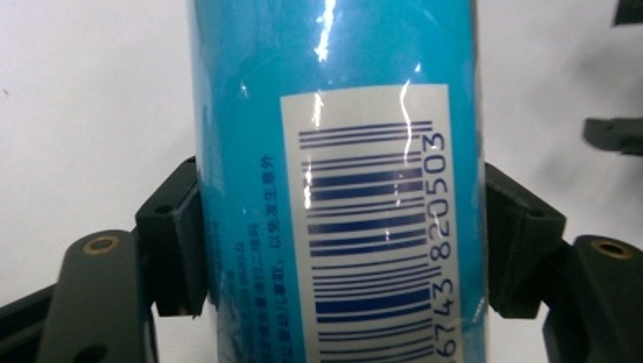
| can see the tube | 1 |
| pixel (168,79) camera distance | 213mm |
| distance from camera to pixel (87,56) | 208mm |
| barcode label pixel | (369,235) |
